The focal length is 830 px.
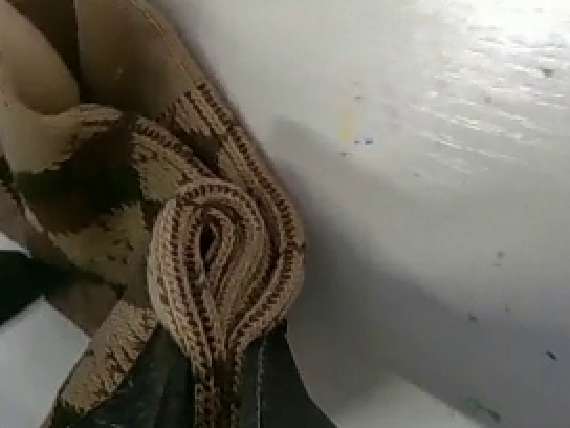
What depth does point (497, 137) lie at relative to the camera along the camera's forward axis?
0.354ft

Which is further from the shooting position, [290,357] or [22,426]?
[22,426]

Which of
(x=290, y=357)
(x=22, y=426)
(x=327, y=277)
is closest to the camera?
(x=290, y=357)

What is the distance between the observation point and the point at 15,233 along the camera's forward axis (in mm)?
200

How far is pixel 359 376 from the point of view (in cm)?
15.3

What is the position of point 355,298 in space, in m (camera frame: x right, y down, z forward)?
(0.012, 0.015, 0.143)

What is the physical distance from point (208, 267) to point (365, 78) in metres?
0.039

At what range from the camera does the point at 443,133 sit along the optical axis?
11.4cm

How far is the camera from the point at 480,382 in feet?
0.430

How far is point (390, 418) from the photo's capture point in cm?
15.1

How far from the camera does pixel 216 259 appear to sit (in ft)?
0.432

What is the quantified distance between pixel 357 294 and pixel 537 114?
0.051m

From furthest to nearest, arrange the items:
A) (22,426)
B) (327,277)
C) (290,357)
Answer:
(22,426) > (327,277) > (290,357)

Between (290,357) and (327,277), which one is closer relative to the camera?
(290,357)

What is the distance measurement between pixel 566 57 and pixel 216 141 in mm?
61

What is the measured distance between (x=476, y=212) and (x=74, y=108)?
0.070 metres

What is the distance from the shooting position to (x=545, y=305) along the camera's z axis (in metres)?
0.115

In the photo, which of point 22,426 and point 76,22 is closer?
point 76,22

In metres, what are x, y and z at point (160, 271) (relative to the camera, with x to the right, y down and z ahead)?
(-0.020, 0.009, 0.129)

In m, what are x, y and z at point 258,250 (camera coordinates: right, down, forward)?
(-0.004, 0.006, 0.134)

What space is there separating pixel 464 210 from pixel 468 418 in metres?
0.040

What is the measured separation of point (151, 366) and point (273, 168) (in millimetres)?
43

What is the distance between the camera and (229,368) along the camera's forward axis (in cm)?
12.0
